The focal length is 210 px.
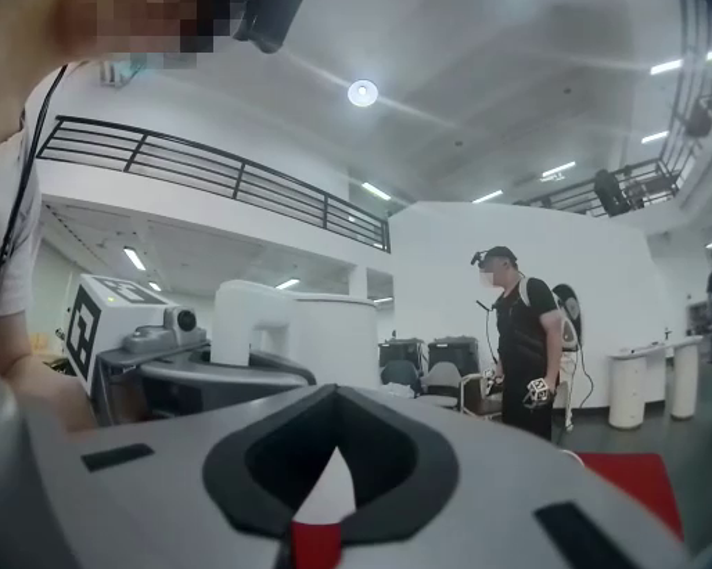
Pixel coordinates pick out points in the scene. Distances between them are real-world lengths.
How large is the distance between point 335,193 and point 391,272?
5.603 feet

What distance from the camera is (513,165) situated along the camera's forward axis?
3867 mm

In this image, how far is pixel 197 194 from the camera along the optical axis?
2.002 meters

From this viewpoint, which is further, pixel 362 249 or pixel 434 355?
pixel 362 249

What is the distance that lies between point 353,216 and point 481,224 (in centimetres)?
201.9

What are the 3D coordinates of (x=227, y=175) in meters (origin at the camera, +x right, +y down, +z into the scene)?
(-1.693, -1.467, 2.336)

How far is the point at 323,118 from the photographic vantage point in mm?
3138

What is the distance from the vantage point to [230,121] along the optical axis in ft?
8.491

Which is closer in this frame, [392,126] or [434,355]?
[434,355]

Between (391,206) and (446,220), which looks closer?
(446,220)

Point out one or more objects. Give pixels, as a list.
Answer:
- kettle [305, 335]

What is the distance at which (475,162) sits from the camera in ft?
13.147

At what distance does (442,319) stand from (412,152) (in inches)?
134.39

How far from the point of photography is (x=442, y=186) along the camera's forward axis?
4751mm

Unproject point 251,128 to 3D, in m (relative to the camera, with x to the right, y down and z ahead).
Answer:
(-1.722, -2.628, 2.794)

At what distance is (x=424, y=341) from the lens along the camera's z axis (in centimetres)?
275.7

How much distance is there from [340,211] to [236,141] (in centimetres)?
198.6

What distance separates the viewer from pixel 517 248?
2263mm
